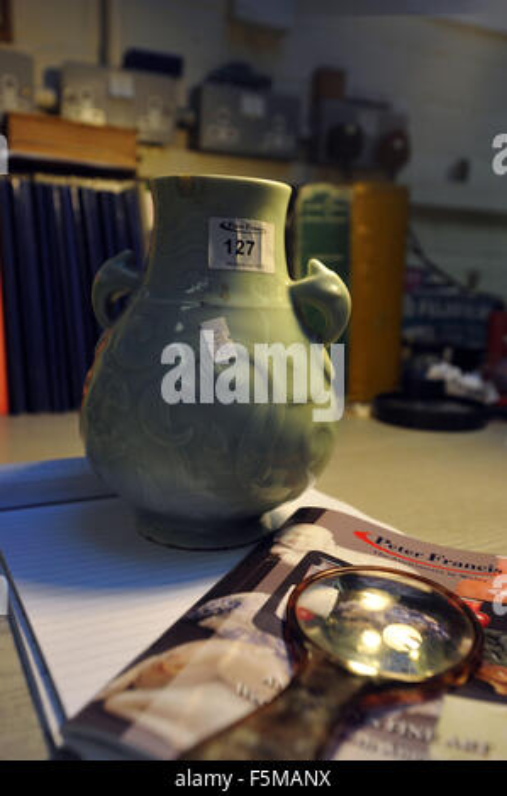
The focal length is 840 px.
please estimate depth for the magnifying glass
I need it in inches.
13.6 inches
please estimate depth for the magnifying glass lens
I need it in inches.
14.6 inches
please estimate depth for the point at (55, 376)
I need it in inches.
33.9 inches
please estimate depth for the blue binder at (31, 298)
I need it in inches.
33.0 inches
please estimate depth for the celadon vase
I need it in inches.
17.0 inches
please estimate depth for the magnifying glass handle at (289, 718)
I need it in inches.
12.5 inches
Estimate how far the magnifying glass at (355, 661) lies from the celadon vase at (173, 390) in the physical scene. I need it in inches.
6.5 inches
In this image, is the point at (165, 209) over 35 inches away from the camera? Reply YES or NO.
NO
